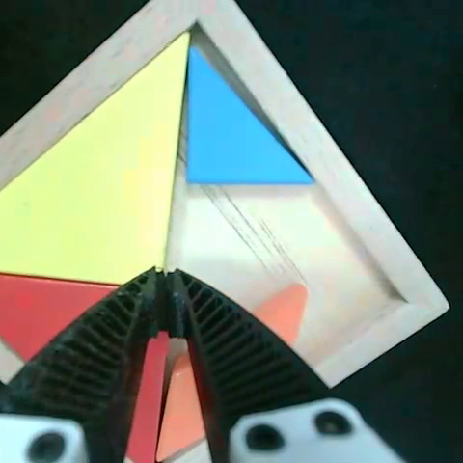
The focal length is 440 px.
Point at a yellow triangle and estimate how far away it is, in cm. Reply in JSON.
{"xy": [83, 216], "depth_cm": 12.9}
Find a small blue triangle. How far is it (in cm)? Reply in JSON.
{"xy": [231, 147], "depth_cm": 12.4}
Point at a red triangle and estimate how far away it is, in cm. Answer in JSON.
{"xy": [25, 309], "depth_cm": 13.5}
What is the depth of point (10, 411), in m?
0.08
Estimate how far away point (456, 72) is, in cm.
12.5
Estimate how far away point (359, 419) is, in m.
0.08
